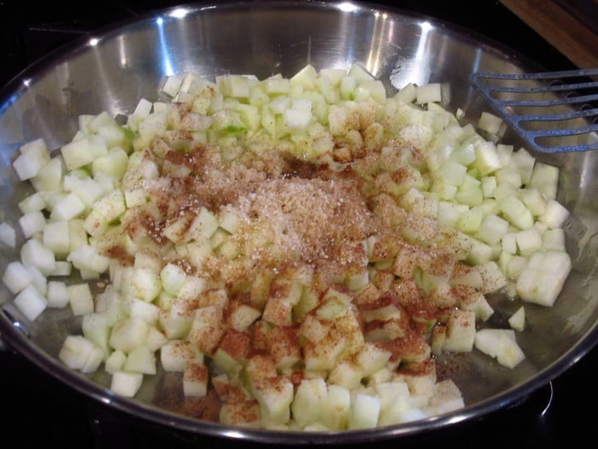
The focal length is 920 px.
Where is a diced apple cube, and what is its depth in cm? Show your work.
Pixel: (543, 277)
Endpoints: (524, 300), (564, 252)
Span in pixels = sqrt((564 - 524)**2 + (300 - 252)**2) = 62 px
True span ~ 2.6 cm
Depth = focal length * true span / span in pixels = 920 * 2.6 / 62 = 38.6 cm
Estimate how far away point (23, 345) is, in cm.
32.6
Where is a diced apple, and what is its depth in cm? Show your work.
Pixel: (500, 345)
Endpoints: (476, 332), (524, 359)
Span in pixels = sqrt((524 - 476)**2 + (359 - 332)**2) = 55 px
True span ~ 2.2 cm
Depth = focal length * true span / span in pixels = 920 * 2.2 / 55 = 36.8 cm
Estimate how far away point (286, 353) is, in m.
0.34
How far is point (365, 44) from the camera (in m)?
0.47
